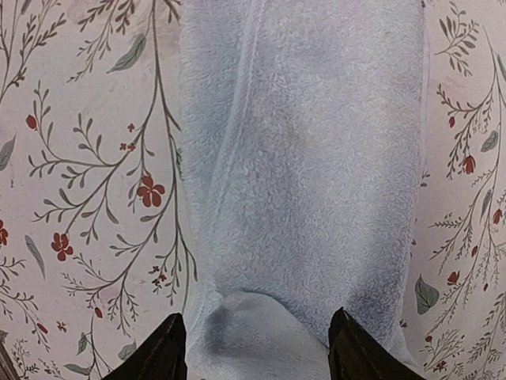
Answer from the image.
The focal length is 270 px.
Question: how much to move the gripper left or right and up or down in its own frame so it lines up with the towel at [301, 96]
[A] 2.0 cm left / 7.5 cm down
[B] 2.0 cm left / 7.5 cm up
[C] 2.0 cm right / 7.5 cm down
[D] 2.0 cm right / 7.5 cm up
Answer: [D] 2.0 cm right / 7.5 cm up

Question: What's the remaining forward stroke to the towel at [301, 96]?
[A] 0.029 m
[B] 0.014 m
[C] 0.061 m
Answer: [C] 0.061 m

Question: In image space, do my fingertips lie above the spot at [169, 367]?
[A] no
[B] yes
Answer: [B] yes

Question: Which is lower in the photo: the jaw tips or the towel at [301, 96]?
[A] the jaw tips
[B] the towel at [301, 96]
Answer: [A] the jaw tips

